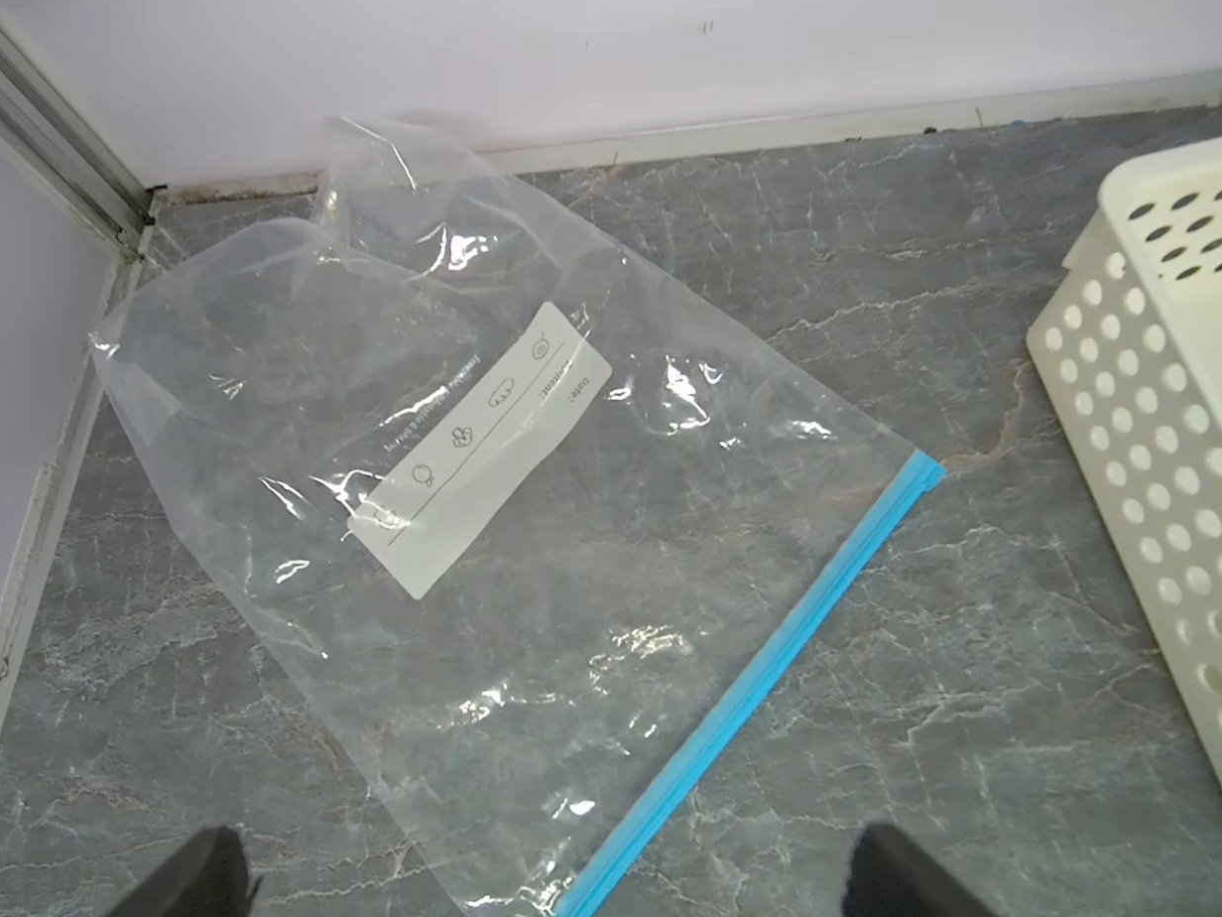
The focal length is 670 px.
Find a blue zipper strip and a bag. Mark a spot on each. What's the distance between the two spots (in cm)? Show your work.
Blue zipper strip: at (922, 473), depth ≈ 29.5 cm
Bag: at (526, 502), depth ≈ 32.4 cm
Offset in the image plane ≈ 17.5 cm
Depth offset = 32.4 - 29.5 = 2.9 cm
Straight-line distance = √(offset in the image plane² + depth offset²) = √(17.5² + 2.9²) = 17.7 cm
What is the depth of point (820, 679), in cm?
27.6
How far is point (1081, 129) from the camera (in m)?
0.34
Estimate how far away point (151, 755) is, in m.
0.32
